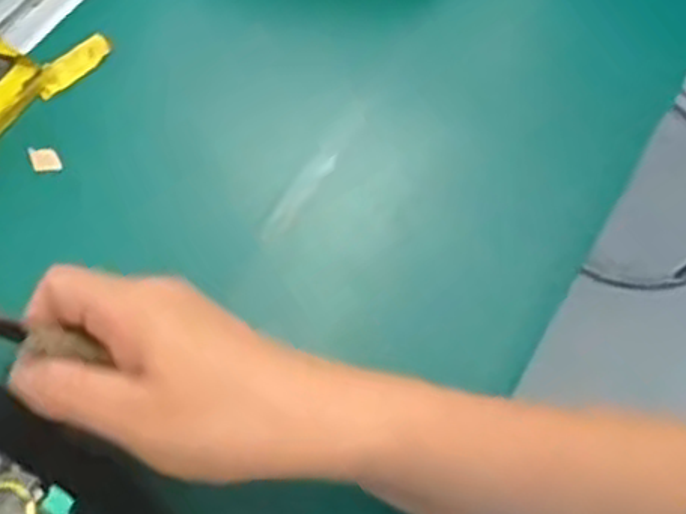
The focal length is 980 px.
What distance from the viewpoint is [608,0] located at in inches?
26.83

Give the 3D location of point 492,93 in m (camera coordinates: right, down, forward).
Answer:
(0.096, -0.108, 0.658)

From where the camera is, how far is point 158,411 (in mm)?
349

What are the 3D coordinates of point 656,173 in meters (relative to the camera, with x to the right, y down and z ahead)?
(0.488, -0.139, 1.660)

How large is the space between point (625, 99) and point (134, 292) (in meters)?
0.366

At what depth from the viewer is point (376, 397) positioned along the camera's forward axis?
1.243 feet

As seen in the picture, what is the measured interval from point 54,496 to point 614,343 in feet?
4.561

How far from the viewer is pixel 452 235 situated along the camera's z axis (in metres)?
0.670

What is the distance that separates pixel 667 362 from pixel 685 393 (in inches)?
3.15

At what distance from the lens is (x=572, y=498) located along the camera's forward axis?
0.401 m

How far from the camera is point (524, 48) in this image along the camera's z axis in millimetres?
656

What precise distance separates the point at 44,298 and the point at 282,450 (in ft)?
0.362

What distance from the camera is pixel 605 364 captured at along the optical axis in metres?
1.668

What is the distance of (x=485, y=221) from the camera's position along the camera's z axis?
2.148ft

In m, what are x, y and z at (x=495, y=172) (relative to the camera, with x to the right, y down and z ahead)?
(0.096, -0.056, 0.654)

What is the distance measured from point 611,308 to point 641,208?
0.188 m

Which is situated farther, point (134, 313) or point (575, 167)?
point (575, 167)

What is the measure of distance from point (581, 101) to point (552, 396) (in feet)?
3.728

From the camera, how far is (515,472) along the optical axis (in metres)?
0.398
